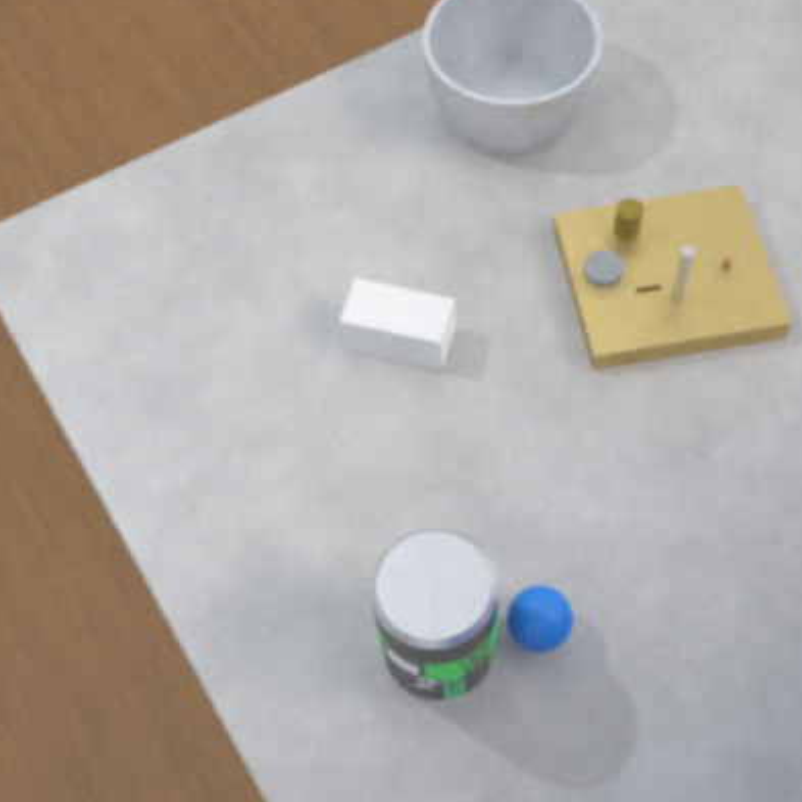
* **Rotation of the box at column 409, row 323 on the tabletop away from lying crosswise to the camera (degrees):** 16 degrees
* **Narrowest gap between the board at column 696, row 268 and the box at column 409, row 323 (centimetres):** 9.2 cm
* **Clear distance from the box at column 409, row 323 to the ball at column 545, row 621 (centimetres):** 18.9 cm
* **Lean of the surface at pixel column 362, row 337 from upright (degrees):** 0 degrees
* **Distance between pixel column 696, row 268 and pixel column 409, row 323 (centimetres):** 22.2 cm
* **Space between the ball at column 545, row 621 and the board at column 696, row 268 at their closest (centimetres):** 18.2 cm
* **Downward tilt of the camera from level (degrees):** 60 degrees
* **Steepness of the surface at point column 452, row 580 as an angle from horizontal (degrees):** 0 degrees
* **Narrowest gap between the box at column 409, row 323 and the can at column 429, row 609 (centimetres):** 17.3 cm
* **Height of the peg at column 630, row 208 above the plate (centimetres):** 2.5 cm
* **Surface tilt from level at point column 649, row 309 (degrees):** 0 degrees
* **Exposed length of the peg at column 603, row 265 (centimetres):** 0.8 cm
